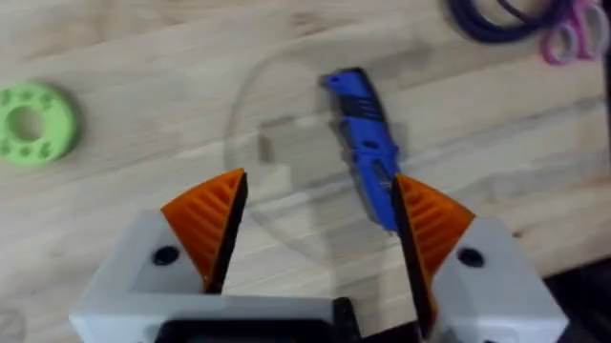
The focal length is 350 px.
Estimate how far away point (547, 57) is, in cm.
44.0
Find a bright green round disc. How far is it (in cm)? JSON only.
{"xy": [31, 98], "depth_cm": 36.9}
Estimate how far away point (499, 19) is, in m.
0.427
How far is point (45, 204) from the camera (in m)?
0.402
